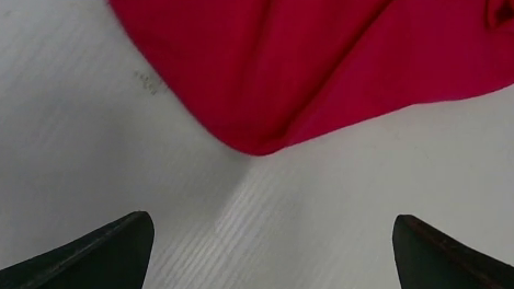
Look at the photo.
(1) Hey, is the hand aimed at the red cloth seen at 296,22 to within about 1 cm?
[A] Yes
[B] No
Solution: [B]
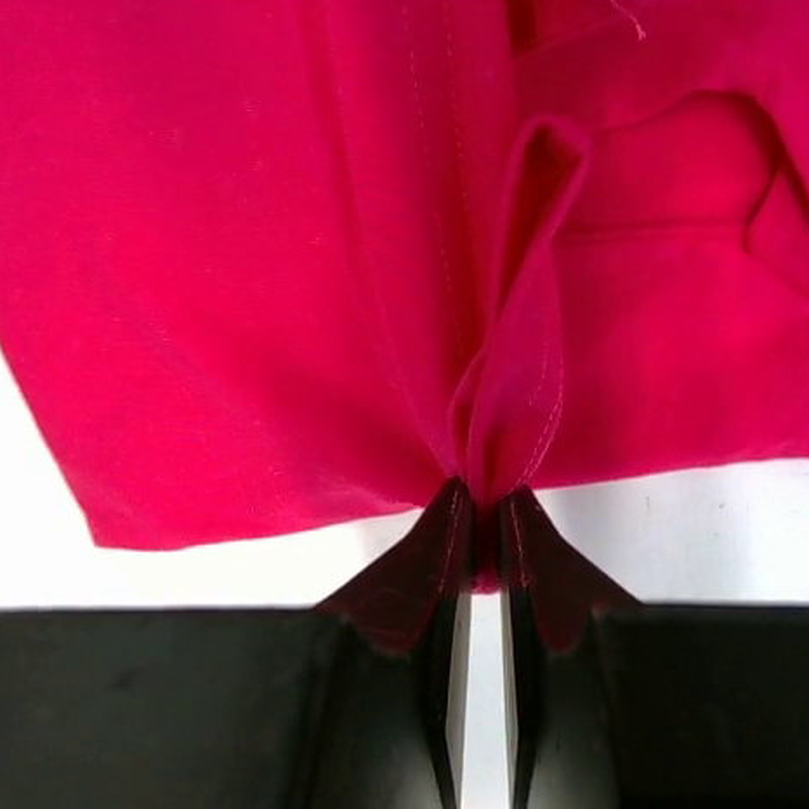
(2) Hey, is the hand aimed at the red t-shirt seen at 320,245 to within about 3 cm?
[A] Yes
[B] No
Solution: [B]
